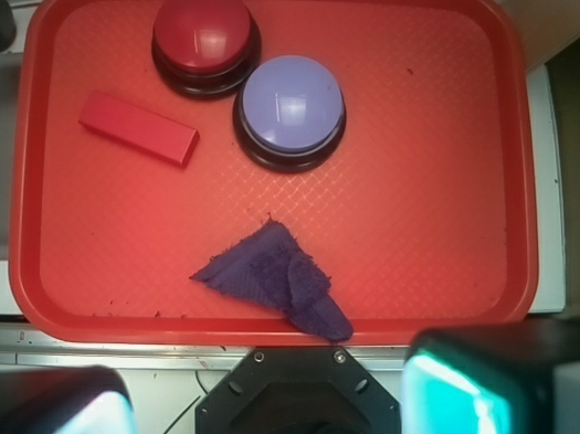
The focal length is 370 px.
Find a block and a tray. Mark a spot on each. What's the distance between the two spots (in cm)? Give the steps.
Block: at (139, 129), depth: about 26.6 cm
Tray: at (443, 241), depth: about 28.4 cm
Difference in the image plane: about 24.7 cm
Depth difference = 28.4 - 26.6 = 1.8 cm
Distance = sqrt(difference in the image plane^2 + depth difference^2) = sqrt(24.7^2 + 1.8^2) = 24.8 cm
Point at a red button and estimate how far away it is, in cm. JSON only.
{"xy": [202, 36], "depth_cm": 25.4}
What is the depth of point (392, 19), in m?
0.29
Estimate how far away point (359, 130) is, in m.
0.29
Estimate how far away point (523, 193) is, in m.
0.28
